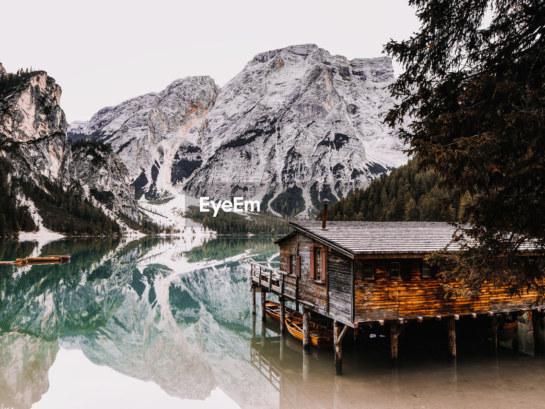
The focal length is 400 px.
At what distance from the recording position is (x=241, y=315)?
32.2 metres

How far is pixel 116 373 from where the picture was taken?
2075cm

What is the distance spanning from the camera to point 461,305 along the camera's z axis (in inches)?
704

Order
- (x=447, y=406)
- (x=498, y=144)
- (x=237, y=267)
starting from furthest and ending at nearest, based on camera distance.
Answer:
(x=237, y=267) → (x=447, y=406) → (x=498, y=144)

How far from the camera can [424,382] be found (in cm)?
1589

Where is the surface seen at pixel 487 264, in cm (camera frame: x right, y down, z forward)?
(541, 152, 999)

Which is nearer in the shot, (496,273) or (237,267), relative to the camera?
(496,273)

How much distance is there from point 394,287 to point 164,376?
40.4 ft

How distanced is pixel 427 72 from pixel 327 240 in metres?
8.36

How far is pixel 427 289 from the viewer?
17.2 meters

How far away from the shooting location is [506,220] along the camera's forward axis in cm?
941

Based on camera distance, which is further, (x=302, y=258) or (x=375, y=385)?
(x=302, y=258)

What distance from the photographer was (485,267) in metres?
9.99

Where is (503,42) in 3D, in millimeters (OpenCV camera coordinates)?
(5901, -4131, 10167)

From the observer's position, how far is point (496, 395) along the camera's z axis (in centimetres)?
1457

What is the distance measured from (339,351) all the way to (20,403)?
1287 centimetres

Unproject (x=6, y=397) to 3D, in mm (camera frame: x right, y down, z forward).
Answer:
(-10513, 7639, 15934)

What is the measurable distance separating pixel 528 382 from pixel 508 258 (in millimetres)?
9763

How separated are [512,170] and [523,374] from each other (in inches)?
497

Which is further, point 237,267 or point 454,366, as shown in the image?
point 237,267

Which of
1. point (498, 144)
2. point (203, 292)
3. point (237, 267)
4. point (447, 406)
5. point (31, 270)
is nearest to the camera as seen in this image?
point (498, 144)

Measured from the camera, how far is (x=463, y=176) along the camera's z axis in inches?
370

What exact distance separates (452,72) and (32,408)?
61.5 ft
